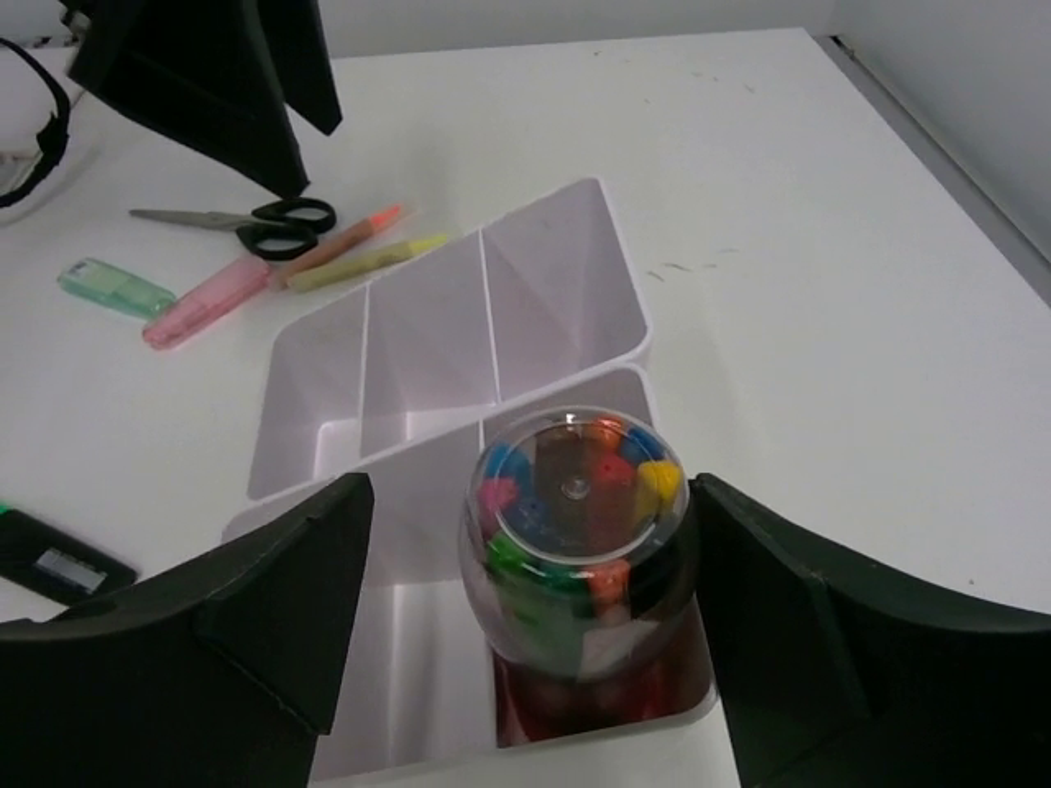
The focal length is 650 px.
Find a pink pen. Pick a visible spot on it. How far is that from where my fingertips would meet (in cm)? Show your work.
Where the fingertips would meet: at (525, 496), depth ≈ 14.9 cm
Pink pen: at (220, 294), depth ≈ 39.6 cm
Ahead = object depth − fingertip depth = 39.6 − 14.9 = 24.7 cm
Right of the fingertips ≈ -19.2 cm
Down from the fingertips ≈ -8.8 cm
Total distance = √(ahead² + right² + down²) = √(24.7² + (-19.2)² + (-8.8)²) = 32.5 cm
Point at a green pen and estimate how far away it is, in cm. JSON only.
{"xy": [92, 279], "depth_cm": 40.4}
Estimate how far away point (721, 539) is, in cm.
12.6
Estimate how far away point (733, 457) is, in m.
0.325
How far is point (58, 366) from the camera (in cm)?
37.2
